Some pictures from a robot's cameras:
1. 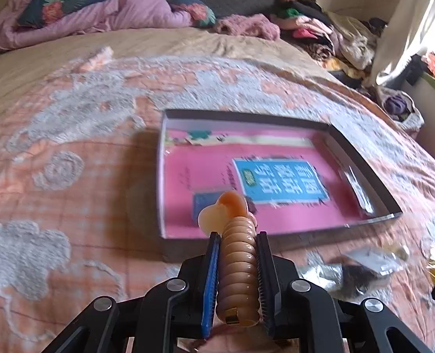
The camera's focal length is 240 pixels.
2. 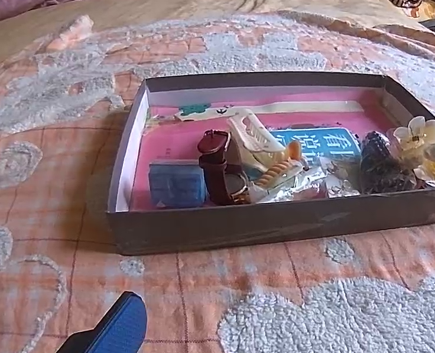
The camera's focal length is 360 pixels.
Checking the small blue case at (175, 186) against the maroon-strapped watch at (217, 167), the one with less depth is the maroon-strapped watch.
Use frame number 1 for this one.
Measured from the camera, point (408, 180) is 14.9 in away.
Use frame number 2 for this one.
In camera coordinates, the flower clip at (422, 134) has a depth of 10.2 in.
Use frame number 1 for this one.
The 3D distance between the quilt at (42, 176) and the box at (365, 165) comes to 18.6 in.
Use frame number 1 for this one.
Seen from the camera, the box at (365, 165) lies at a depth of 12.8 in.
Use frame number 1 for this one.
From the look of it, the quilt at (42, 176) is 10.2 in from the camera.
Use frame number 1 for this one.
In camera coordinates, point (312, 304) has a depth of 2.5 in.
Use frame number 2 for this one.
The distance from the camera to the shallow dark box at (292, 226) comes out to 9.7 in.
